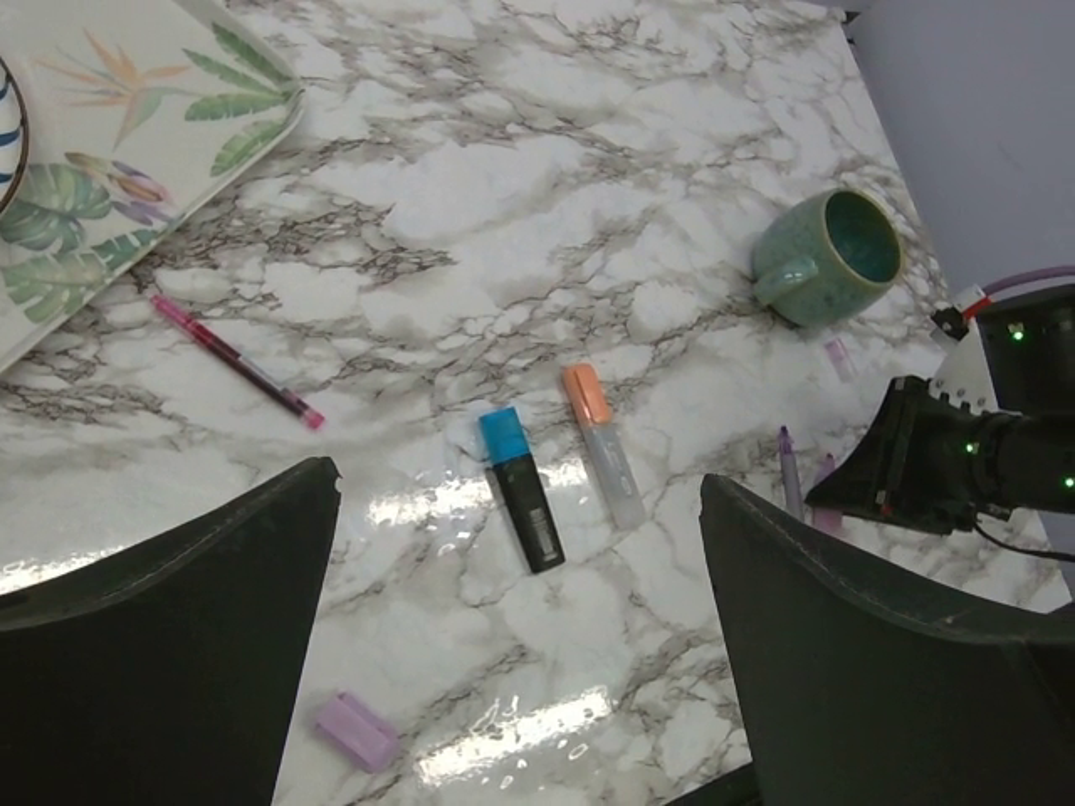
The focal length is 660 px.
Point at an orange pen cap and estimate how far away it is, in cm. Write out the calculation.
Position in the image: (580, 376)
Opposite edges: (574, 365), (597, 423)
Size in pixels = √((597 − 574)² + (423 − 365)²) = 62 px
Real size ≈ 4.3 cm
Distance = focal length × real size / size in pixels = 660 × 4.3 / 62 = 45.8 cm
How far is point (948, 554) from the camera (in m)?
0.580
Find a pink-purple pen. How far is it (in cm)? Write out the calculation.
Position in the image: (162, 303)
Opposite edges: (152, 297), (319, 424)
Size in pixels = √((319 − 152)² + (424 − 297)²) = 210 px
Real size ≈ 11.5 cm
Distance = focal length × real size / size in pixels = 660 × 11.5 / 210 = 36.1 cm
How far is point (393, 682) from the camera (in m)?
0.364
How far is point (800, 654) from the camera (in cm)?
9.3
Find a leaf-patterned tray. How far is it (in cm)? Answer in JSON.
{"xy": [155, 96], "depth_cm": 39.9}
